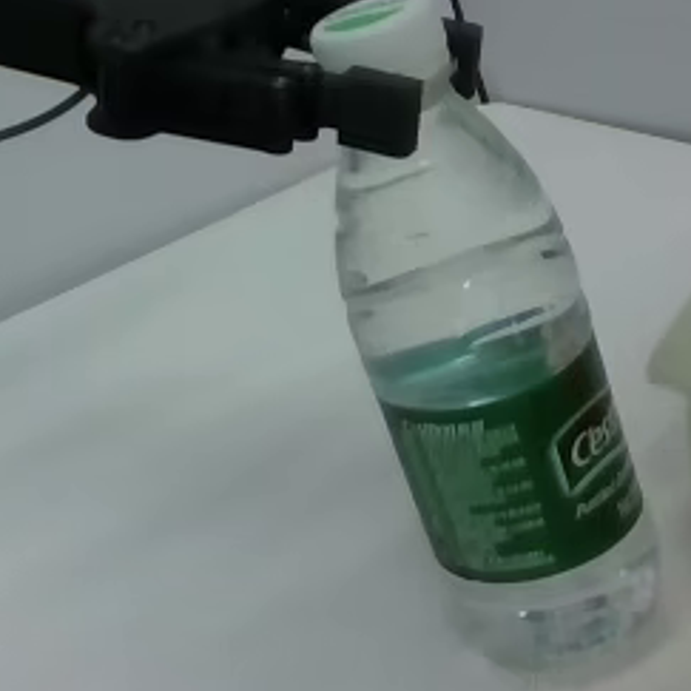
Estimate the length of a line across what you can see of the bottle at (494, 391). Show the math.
Actual span ≈ 18.2 cm
Opposite edges: (364, 0), (585, 664)
Span in pixels = √((585 − 364)² + (664 − 0)²) = 700 px
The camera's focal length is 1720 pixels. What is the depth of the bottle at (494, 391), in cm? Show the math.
Depth = focal length × actual span / span in pixels = 1720 × 18.2 / 700 = 44.7 cm
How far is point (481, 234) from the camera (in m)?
0.42
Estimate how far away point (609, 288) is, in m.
0.68
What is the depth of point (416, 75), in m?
0.41
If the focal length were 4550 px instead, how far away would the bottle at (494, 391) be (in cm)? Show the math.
Depth = focal length × actual span / span in pixels = 4550 × 18.2 / 700 = 118.3 cm
